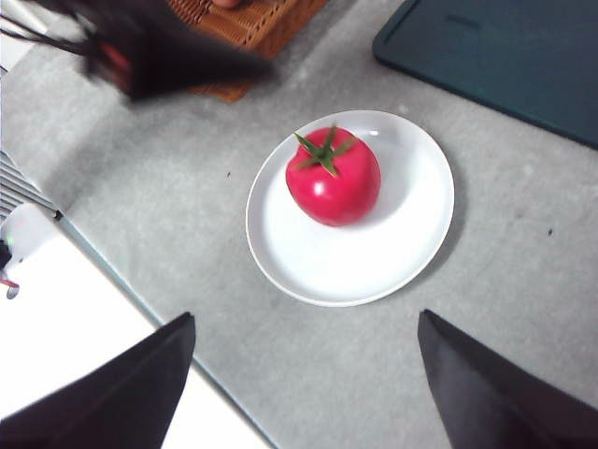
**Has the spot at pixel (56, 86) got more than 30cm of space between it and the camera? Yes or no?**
Yes

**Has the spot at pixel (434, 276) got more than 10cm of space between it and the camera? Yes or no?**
Yes

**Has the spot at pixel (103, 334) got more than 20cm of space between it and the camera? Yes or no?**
Yes

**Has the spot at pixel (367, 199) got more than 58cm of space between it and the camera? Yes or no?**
No

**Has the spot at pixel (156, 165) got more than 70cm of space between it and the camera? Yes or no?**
No

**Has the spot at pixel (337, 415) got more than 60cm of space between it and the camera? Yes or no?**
No

